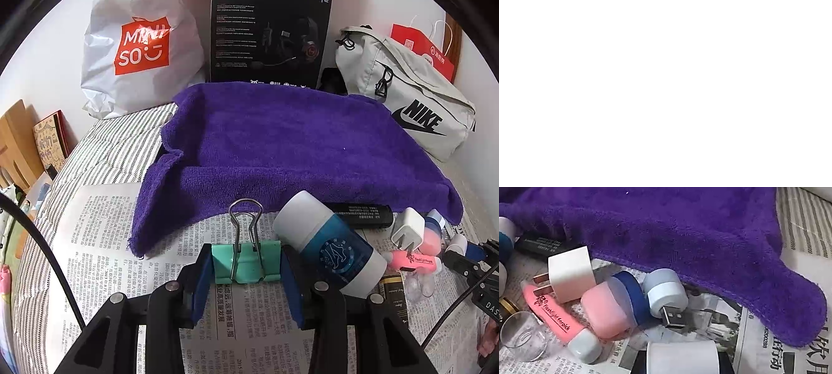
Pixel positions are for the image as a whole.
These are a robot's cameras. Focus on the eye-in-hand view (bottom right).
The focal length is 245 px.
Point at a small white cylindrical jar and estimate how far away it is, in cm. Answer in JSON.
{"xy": [682, 369], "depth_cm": 9.8}
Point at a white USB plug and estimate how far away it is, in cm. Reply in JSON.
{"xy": [665, 292], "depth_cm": 13.1}
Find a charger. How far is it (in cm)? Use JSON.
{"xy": [570, 274], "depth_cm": 13.7}
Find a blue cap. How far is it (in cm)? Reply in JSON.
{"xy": [634, 299], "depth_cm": 13.2}
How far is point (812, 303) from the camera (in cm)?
11.9
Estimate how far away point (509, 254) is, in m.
0.17
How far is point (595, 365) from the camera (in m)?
0.13
